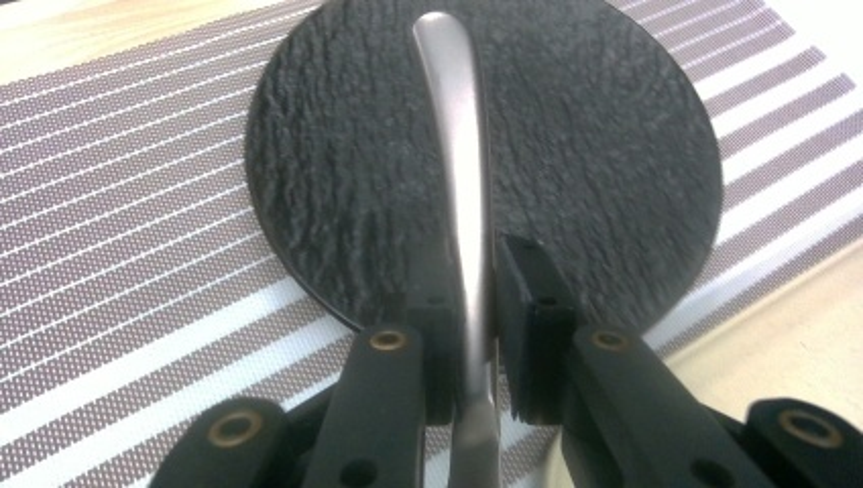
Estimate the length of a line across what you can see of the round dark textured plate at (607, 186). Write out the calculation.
Real span: about 20.5 cm
Opposite edges: (247, 164), (717, 164)
Span in pixels = 717 - 247 = 470 px
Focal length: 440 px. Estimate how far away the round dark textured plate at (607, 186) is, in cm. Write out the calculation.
Distance from the camera = focal length * real span / span in pixels = 440 * 20.5 / 470 = 19.2 cm
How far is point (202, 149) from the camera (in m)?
0.204
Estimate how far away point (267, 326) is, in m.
0.177
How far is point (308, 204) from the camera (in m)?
0.181
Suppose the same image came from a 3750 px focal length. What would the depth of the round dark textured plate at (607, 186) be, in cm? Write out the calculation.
Distance from the camera = focal length * real span / span in pixels = 3750 * 20.5 / 470 = 163.6 cm
